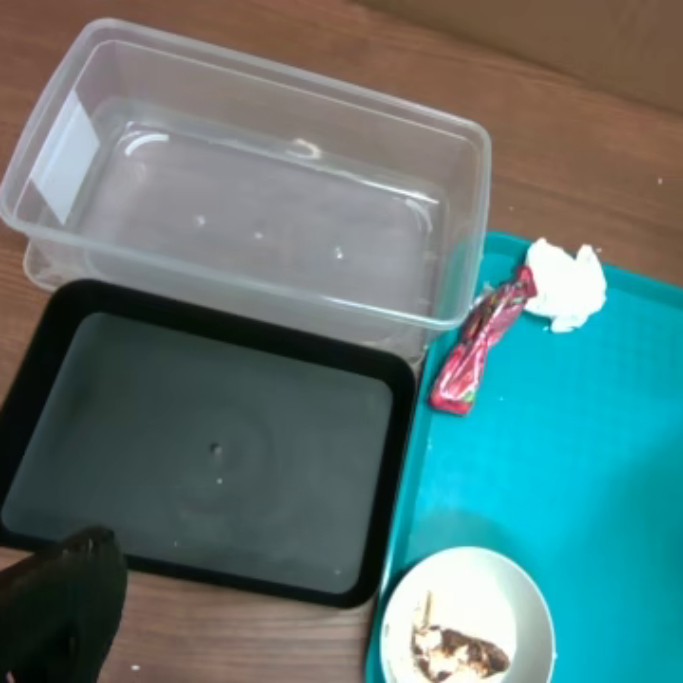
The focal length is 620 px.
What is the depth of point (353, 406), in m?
0.491
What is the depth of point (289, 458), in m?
0.465
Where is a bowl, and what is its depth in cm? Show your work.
Location: (480, 587)
Edges: (384, 614), (549, 614)
Apparent size = 549 − 384 = 165 px
Physical size ≈ 11.5 cm
Depth = focal length × physical size / apparent size = 620 × 11.5 / 165 = 43.2 cm
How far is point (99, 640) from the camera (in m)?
0.089
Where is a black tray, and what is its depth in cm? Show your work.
Location: (202, 427)
Edges: (4, 404), (395, 482)
Apparent size = √((395 − 4)² + (482 − 404)²) = 399 px
Physical size ≈ 27.1 cm
Depth = focal length × physical size / apparent size = 620 × 27.1 / 399 = 42.1 cm
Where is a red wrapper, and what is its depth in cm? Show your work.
Location: (492, 315)
Edges: (442, 410), (524, 266)
Apparent size = √((524 − 442)² + (410 − 266)²) = 166 px
Physical size ≈ 14.1 cm
Depth = focal length × physical size / apparent size = 620 × 14.1 / 166 = 52.7 cm
